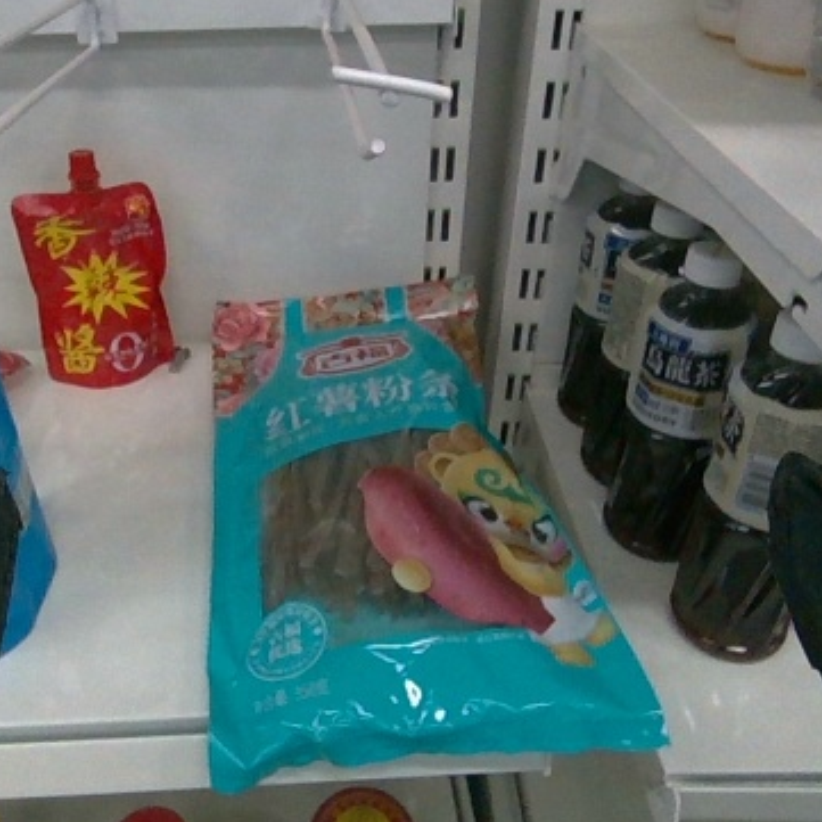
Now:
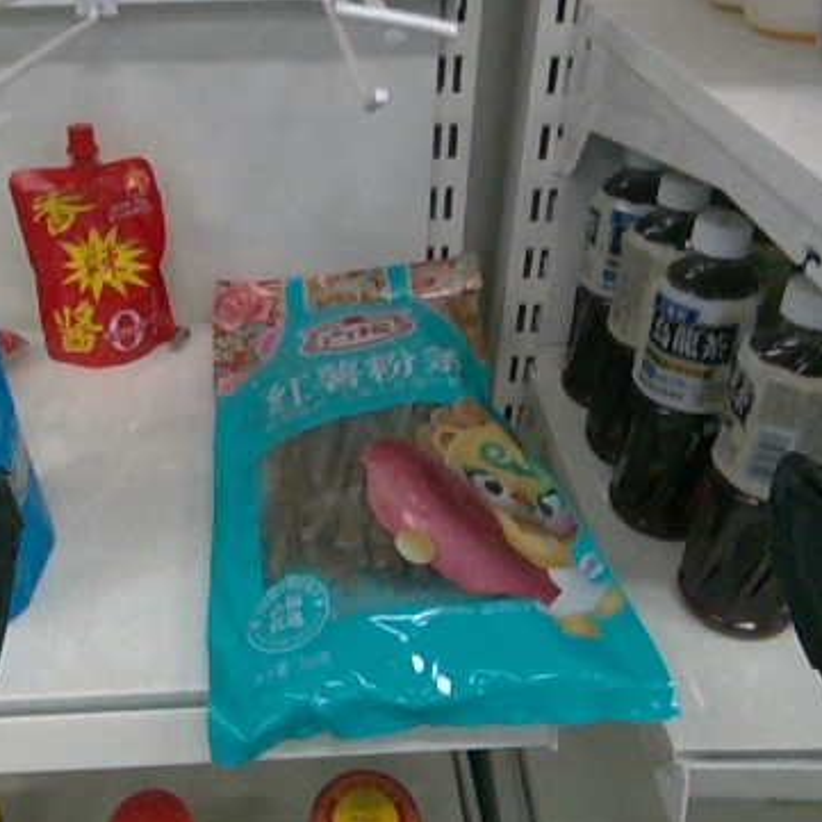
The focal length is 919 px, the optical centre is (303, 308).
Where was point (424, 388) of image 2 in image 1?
[421, 413]
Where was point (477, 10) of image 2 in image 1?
[473, 37]
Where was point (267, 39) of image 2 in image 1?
[266, 66]
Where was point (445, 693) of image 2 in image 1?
[440, 721]
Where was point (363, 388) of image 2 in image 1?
[360, 412]
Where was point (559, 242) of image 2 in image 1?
[554, 263]
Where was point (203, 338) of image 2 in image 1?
[203, 358]
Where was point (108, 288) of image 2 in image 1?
[109, 310]
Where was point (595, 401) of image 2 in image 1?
[590, 422]
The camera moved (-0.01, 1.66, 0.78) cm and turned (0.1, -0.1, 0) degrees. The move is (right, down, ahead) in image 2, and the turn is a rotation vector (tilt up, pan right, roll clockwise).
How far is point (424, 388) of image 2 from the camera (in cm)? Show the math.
In image 1: (421, 413)
Lens distortion: small
With the camera's turn undone = (421, 413) rotated by (-0.1, 0.1, 0) degrees = (423, 415)
Disparity in y = 415 - 388 = 27 px
Pixels from centre = 415 - 308 = 107 px
Depth = (focal length · move down - pixels from centre · move ahead) / disparity = (919 · 1.66 - 107 · 0.78) / 27 = (1525.54 - 83.46) / 27 = 1442.08 / 27 = 53.4 cm
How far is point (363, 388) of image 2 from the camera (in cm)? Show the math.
In image 1: (360, 412)
Lens distortion: small
With the camera's turn undone = (360, 412) rotated by (-0.1, 0.1, 0) degrees = (362, 414)
Disparity in y = 414 - 388 = 26 px
Pixels from centre = 414 - 308 = 106 px
Depth = (focal length · move down - pixels from centre · move ahead) / disparity = (919 · 1.66 - 106 · 0.78) / 26 = (1525.54 - 82.68) / 26 = 1442.86 / 26 = 55.5 cm
